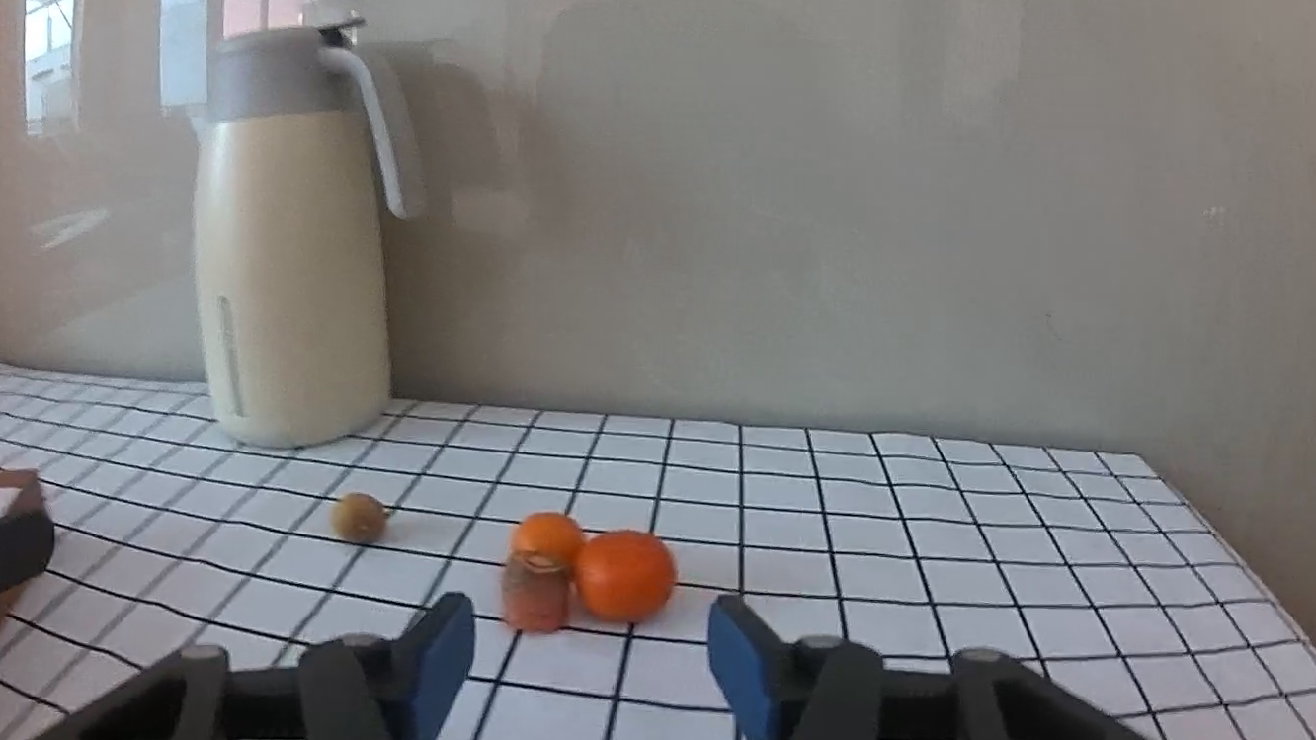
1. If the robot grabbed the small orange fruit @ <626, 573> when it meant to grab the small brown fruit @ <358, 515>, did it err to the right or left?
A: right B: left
A: right
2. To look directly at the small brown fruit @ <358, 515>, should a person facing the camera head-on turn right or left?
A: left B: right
B: right
